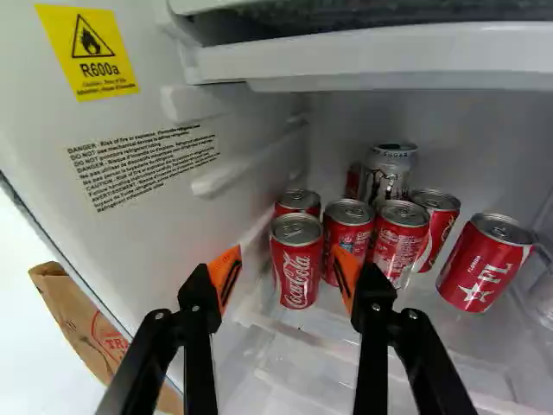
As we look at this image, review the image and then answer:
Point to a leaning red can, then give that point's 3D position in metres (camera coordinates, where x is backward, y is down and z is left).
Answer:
[481, 266], at (-0.202, 0.051, -0.195)

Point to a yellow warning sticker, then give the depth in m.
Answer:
[89,52], 0.083 m

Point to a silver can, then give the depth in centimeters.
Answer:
(391, 177), 25.4 centimeters

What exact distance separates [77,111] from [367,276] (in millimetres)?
168

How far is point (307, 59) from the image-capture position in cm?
9.8

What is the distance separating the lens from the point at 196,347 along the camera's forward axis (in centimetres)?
9.9

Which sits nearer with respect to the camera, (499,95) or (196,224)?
(196,224)

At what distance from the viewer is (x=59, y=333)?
0.591 meters

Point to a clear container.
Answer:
[543, 296]

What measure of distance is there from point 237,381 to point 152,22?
15.49 inches

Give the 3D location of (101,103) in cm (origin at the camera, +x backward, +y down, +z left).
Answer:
(-9.1, -5.1, 8.3)

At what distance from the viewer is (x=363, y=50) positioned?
0.292 ft

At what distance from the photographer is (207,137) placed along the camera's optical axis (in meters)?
0.153

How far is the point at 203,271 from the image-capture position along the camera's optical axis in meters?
0.136

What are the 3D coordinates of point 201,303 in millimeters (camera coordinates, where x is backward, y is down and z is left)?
(-120, 51, 49)

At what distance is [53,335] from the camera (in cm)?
58.3

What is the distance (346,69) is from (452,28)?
4.1 cm

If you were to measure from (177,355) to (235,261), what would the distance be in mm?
90

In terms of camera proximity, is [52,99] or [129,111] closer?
[52,99]

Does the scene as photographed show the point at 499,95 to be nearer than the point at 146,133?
No

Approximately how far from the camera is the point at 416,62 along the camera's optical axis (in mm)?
85
